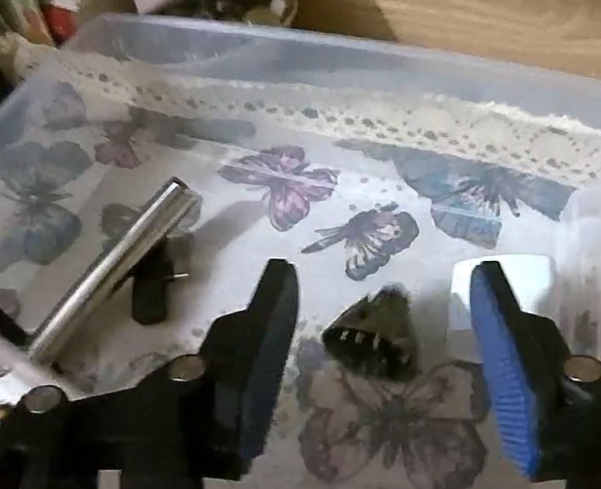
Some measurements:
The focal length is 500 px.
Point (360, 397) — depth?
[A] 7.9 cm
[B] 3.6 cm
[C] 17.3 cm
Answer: [C] 17.3 cm
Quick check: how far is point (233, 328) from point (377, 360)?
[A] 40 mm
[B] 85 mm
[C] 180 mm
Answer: [B] 85 mm
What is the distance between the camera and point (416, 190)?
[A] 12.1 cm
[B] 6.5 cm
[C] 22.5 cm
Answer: [C] 22.5 cm
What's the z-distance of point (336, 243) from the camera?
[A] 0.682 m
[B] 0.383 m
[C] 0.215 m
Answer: [C] 0.215 m
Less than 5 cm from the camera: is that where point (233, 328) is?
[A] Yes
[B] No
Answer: [B] No
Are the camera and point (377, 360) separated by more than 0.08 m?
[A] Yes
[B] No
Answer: [A] Yes
